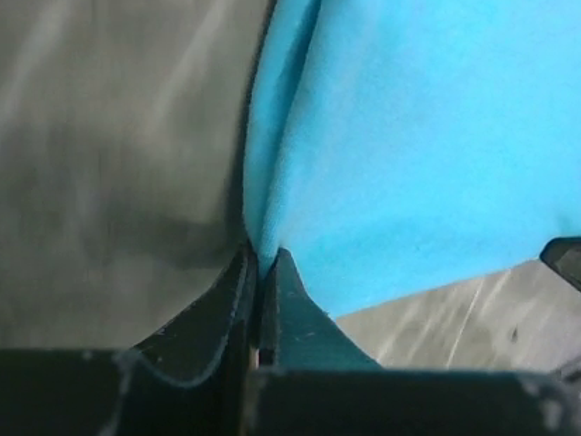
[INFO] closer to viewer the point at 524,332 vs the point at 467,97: The point at 467,97.
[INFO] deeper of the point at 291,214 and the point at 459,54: The point at 459,54.
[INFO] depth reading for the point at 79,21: 0.104m.
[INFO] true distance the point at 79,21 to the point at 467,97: 0.133m.
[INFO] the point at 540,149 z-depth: 0.240m.
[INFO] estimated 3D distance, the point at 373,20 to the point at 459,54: 0.048m.
